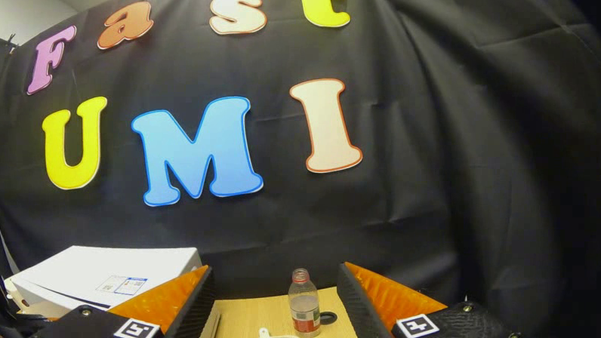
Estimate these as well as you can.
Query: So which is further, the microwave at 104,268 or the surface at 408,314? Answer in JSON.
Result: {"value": "microwave at 104,268"}
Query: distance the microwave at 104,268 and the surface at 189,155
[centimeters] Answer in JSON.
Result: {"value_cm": 40.8}
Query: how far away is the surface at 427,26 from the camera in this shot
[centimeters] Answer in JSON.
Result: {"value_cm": 58.3}
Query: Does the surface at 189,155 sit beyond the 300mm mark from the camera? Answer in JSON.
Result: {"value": true}
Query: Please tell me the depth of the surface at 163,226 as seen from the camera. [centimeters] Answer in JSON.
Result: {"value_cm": 59.6}
